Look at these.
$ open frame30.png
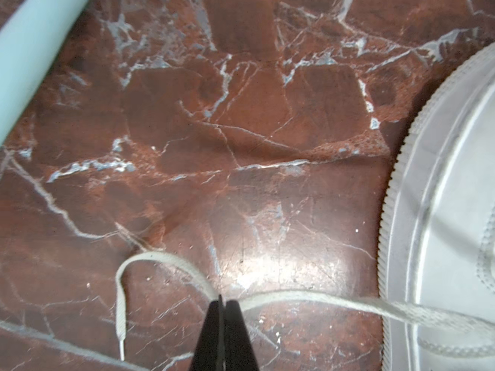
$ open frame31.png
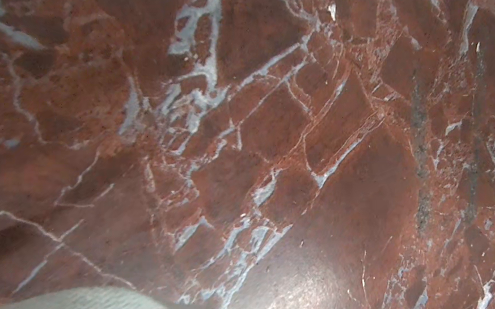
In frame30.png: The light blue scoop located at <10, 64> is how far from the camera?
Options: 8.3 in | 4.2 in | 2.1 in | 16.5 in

4.2 in

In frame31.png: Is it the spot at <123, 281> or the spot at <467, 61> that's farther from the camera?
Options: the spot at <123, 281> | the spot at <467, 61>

the spot at <467, 61>

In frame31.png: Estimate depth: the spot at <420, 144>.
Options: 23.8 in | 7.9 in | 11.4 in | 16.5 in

7.9 in

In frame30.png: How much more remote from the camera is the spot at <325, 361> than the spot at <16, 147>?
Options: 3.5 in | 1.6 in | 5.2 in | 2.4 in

2.4 in

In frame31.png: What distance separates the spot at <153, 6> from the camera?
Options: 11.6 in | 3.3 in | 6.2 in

6.2 in

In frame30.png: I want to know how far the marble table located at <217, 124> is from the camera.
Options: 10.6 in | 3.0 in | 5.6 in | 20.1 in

5.6 in

